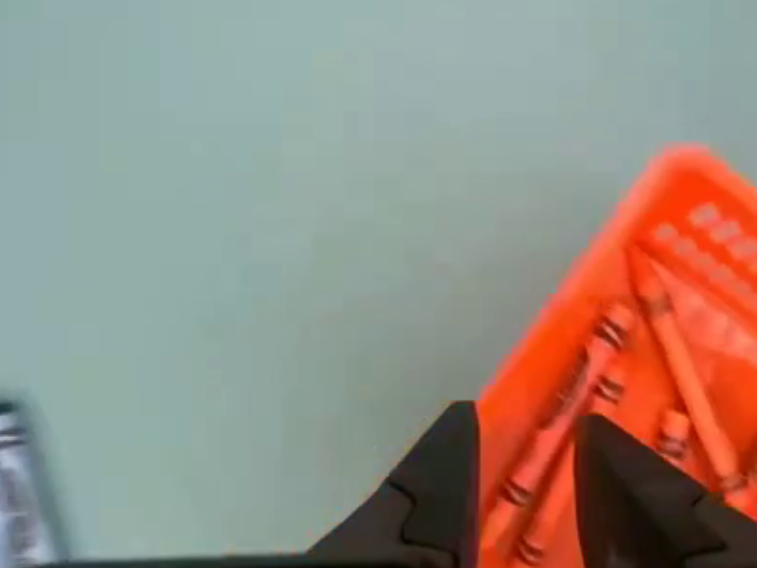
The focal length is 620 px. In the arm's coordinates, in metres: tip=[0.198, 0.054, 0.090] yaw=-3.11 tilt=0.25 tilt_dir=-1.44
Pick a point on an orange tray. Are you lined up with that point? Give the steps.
Orange tray: pixel (752, 370)
Going straight down, the gripper lands at: (515, 359)
Gap right in the image ~ 0.076 m
Gap up in the image ~ -0.004 m
Image right, in the arm's axes = (cos(yaw), sin(yaw)) = (cos(-3.11), sin(-3.11)) = (-1.000, -0.032)
Image up, in the arm's axes = (-sin(yaw), cos(yaw)) = (0.032, -1.000)
Move = gap right * image right + gap up * image up = 0.076 * (-1.000, -0.032) + (-0.004) * (0.032, -1.000) = (-0.076, 0.002) m
Target = tip + move = (0.198, 0.054) + (-0.076, 0.002) = (0.122, 0.056) m
Distance to move = sqrt((-0.076)**2 + 0.002**2) = 0.076 m
Lined up (within 0.02 m)? 0.076 >= 0.02, so no
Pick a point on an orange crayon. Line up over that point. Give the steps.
Orange crayon: pixel (559, 437)
Going straight down, the gripper lands at: (515, 359)
Gap right in the image ~ 0.013 m
Gap up in the image ~ -0.024 m
Image right, in the arm's axes = (cos(yaw), sin(yaw)) = (cos(-3.11), sin(-3.11)) = (-1.000, -0.032)
Image up, in the arm's axes = (-sin(yaw), cos(yaw)) = (0.032, -1.000)
Move = gap right * image right + gap up * image up = 0.013 * (-1.000, -0.032) + (-0.024) * (0.032, -1.000) = (-0.014, 0.024) m
Target = tip + move = (0.198, 0.054) + (-0.014, 0.024) = (0.184, 0.078) m
Distance to move = sqrt((-0.014)**2 + 0.024**2) = 0.028 m
Already lined up (within 0.02 m)? 0.028 >= 0.02, so no
